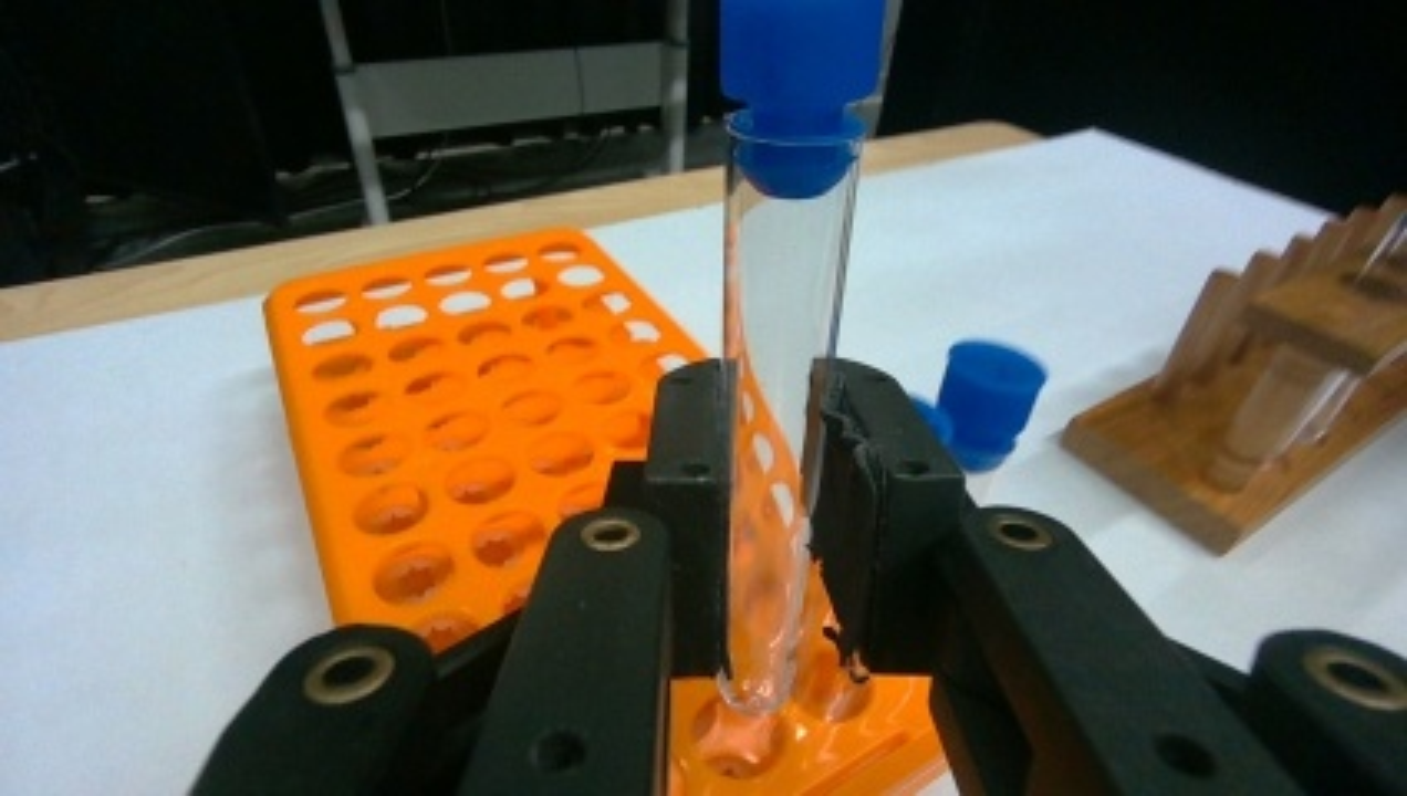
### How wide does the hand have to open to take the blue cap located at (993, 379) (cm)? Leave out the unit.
1.4

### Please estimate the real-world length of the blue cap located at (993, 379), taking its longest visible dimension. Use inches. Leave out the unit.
0.9

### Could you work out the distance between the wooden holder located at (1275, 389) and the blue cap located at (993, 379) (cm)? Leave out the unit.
17.6

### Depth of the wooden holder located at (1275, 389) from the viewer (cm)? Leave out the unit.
23.0

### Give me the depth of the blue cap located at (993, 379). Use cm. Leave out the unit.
11.8

